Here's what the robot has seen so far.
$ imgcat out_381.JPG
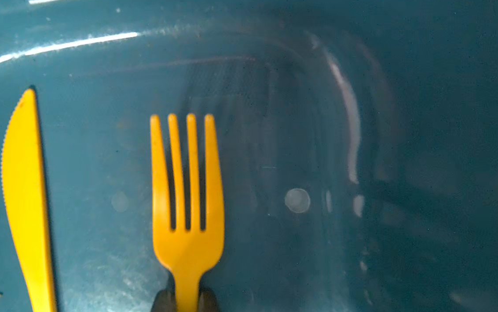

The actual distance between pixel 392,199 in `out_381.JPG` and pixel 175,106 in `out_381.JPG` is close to 6.5cm.
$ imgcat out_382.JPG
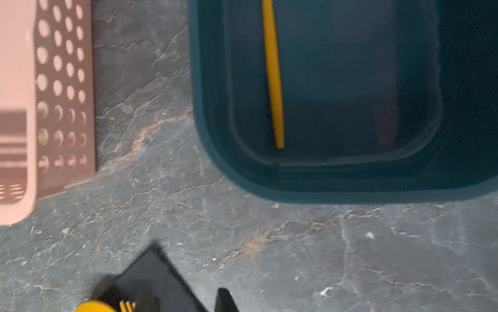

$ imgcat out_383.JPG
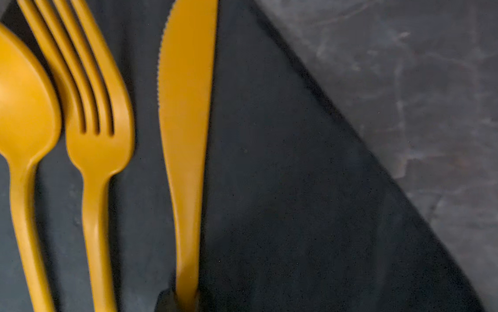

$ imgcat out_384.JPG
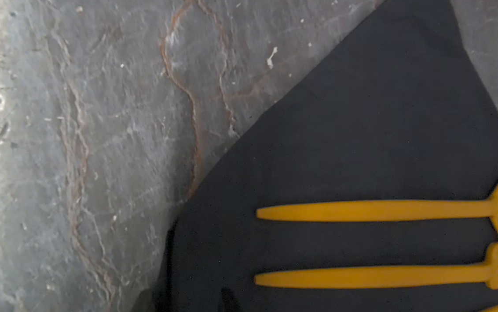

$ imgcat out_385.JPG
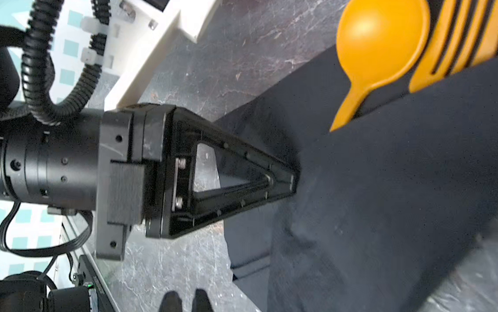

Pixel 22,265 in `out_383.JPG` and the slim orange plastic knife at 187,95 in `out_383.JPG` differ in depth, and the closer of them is the slim orange plastic knife at 187,95 in `out_383.JPG`.
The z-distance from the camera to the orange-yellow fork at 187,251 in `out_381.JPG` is 9.3cm.
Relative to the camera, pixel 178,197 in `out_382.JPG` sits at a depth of 22.1cm.
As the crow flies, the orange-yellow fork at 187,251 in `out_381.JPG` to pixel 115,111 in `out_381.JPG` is 4.8cm.
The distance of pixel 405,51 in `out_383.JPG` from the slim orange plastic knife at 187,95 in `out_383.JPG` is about 5.1cm.
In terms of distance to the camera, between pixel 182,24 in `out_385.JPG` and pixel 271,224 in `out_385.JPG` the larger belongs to pixel 271,224 in `out_385.JPG`.
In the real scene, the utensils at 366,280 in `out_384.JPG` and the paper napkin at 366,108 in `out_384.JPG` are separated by 7.1cm, point to point.
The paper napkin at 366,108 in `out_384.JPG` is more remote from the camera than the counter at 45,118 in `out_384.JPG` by 5.8cm.
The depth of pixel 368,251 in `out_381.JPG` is 9.6cm.
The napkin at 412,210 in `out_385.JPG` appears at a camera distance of 14.6cm.
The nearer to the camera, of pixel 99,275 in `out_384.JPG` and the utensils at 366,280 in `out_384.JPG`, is pixel 99,275 in `out_384.JPG`.
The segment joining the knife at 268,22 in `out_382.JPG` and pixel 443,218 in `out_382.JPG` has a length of 16.8cm.
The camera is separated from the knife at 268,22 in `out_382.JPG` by 21.3cm.
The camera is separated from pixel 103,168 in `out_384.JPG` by 9.5cm.
